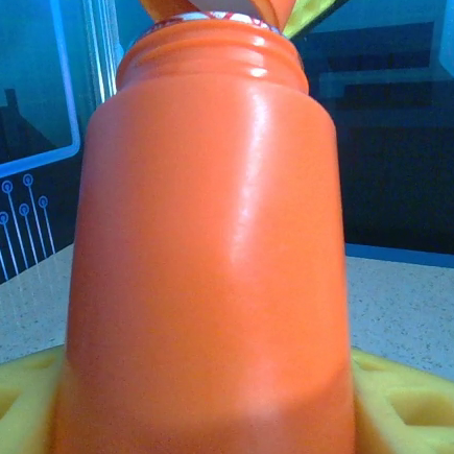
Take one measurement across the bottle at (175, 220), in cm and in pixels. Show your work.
Physical span ≈ 4.7 cm
Edge pixels: (77, 220), (341, 220)
Apparent span = 341 − 77 = 264 px
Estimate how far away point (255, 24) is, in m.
0.07
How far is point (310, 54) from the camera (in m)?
0.56
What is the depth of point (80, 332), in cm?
6.4
